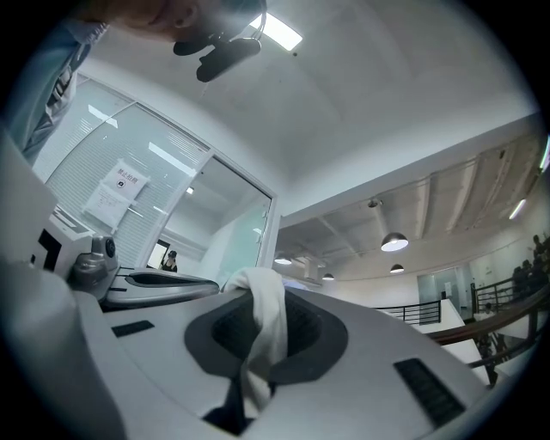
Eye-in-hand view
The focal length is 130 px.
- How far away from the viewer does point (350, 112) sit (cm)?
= 147.9
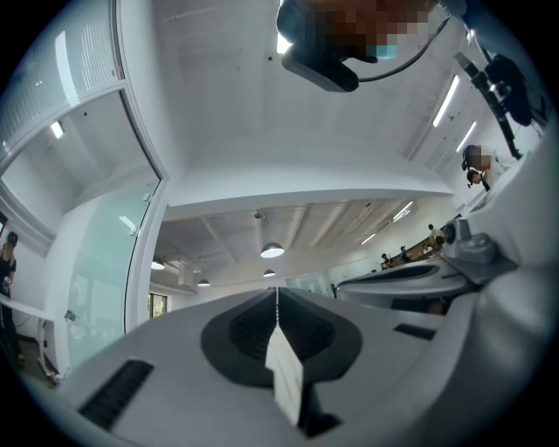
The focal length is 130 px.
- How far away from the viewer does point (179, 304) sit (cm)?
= 402.4
